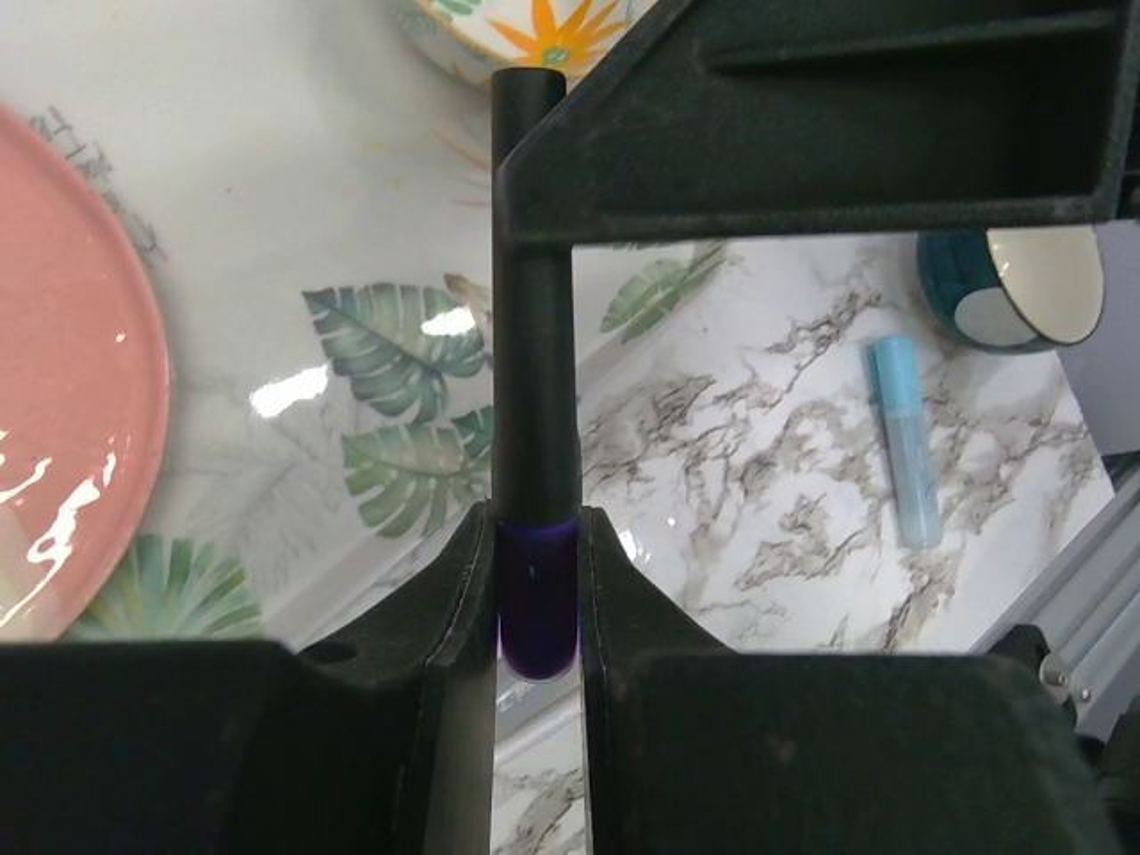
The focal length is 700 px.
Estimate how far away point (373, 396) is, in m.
0.26
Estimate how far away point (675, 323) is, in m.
0.34
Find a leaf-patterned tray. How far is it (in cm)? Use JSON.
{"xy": [303, 180], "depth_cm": 25.7}
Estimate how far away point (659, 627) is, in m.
0.08
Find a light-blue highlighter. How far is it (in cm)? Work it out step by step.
Location: (905, 442)
Edge pixels: (887, 335), (923, 548)
Apparent size = sqrt((923 - 887)^2 + (548 - 335)^2) = 216 px
Physical size: about 11.9 cm
Depth = focal length * physical size / apparent size = 700 * 11.9 / 216 = 38.6 cm
